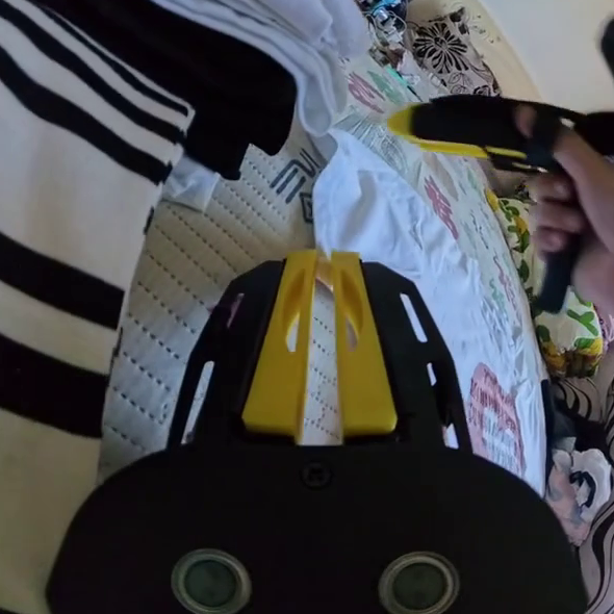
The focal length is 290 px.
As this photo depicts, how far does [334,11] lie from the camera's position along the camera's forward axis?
84mm

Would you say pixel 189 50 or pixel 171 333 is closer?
pixel 189 50

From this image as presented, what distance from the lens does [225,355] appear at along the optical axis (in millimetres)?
81

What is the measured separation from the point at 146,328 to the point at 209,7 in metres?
0.14

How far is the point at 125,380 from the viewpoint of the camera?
0.363 feet

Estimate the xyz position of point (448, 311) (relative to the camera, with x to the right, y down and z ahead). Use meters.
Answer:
(0.177, 0.011, 0.346)

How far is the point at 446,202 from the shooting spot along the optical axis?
1.707 ft

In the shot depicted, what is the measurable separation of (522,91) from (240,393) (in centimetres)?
219.9

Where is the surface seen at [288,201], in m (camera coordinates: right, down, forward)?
(-0.014, -0.075, 0.200)

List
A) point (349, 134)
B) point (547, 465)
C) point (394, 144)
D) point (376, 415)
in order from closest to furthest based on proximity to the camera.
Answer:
point (376, 415) → point (349, 134) → point (394, 144) → point (547, 465)

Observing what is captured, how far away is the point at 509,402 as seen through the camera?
16.47 inches

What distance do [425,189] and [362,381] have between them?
45.2 centimetres

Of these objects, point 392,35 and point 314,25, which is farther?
point 392,35

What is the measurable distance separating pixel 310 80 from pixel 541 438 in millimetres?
905

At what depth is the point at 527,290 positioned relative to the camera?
104.7cm

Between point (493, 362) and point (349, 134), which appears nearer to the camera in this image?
point (349, 134)

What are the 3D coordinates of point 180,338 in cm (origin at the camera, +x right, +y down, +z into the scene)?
(-5.9, 1.6, 13.2)

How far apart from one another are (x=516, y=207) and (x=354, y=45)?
5.231ft

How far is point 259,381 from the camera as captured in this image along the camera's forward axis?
76 millimetres

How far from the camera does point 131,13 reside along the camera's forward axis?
6.4cm

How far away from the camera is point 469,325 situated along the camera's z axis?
1.256ft

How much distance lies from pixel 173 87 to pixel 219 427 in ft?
0.42

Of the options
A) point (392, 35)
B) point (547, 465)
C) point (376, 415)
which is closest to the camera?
point (376, 415)
